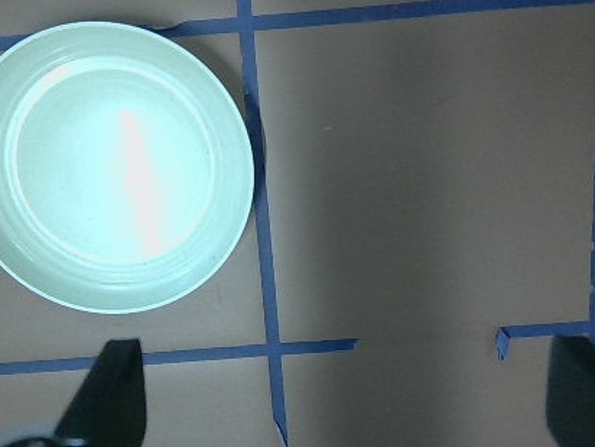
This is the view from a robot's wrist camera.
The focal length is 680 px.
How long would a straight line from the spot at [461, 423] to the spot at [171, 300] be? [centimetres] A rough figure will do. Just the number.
24
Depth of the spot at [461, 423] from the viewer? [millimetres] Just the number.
527
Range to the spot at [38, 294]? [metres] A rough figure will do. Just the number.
0.47
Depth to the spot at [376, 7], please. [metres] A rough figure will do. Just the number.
0.44
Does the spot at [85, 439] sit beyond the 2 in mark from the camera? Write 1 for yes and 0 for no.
1
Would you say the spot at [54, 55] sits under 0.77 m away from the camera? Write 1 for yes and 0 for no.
1
